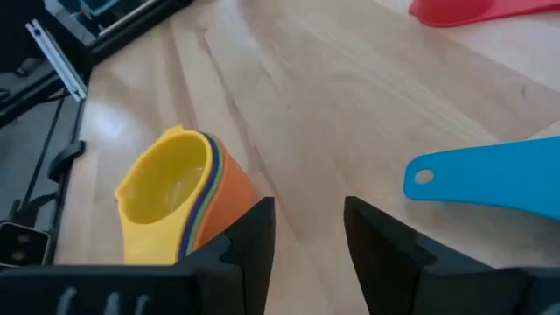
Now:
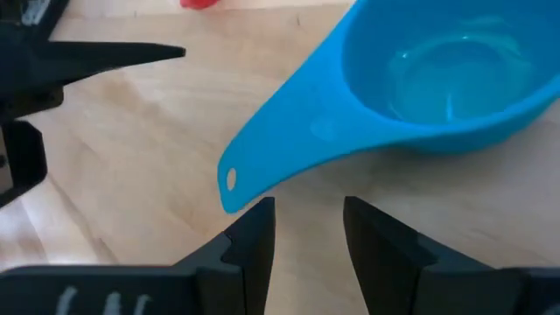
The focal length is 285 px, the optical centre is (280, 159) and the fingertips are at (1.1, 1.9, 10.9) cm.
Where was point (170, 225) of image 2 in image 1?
[328, 173]
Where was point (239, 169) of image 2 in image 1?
[438, 174]
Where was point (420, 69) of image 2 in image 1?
out of view
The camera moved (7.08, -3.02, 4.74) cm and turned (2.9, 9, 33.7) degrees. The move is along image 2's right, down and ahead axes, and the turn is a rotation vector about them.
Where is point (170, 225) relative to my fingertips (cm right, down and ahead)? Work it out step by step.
In image 1: (328, 173)
Lens distortion: small
Without the rotation = (328, 173) rotated by (-2.9, -9, -33.7) degrees = (289, 170)
Parallax in x = 289 - 170 = 119 px
Pixels from centre = 289 - 280 = 9 px
Depth = (focal length * move right - pixels from centre * move ahead) / parallax = (285 * 7.08 - 9 * 4.74) / 119 = (2017.8 - 42.66) / 119 = 1975.14 / 119 = 16.6 cm
Right of the camera = (x - centre x) * depth / focal length = (170 - 280) * 16.6 / 285 = -6.4 cm
Down from the camera = (y - centre y) * depth / focal length = (225 - 159) * 16.6 / 285 = 3.8 cm
Offset = (right, down, depth) - fingertips = (-6.4, 3.8, 16.6) - (1.1, 1.9, 10.9) = (-7.5, 1.9, 5.7) cm
Would the fingertips close on that exact spot? no
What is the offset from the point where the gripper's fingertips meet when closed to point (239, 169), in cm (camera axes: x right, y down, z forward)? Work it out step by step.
In image 1: (438, 174)
Lens distortion: small
Without the rotation = (438, 174) rotated by (-2.9, -9, -33.7) degrees = (373, 115)
Parallax in x = 373 - 239 = 134 px
Pixels from centre = 373 - 280 = 93 px
Depth = (focal length * move right - pixels from centre * move ahead) / parallax = (285 * 7.08 - 93 * 4.74) / 134 = (2017.8 - 440.82) / 134 = 1576.98 / 134 = 11.8 cm
Right of the camera = (x - centre x) * depth / focal length = (239 - 280) * 11.8 / 285 = -1.7 cm
Down from the camera = (y - centre y) * depth / focal length = (169 - 159) * 11.8 / 285 = 0.4 cm
Offset = (right, down, depth) - fingertips = (-1.7, 0.4, 11.8) - (1.1, 1.9, 10.9) = (-2.8, -1.5, 0.9) cm
Would the fingertips close on that exact spot? maybe
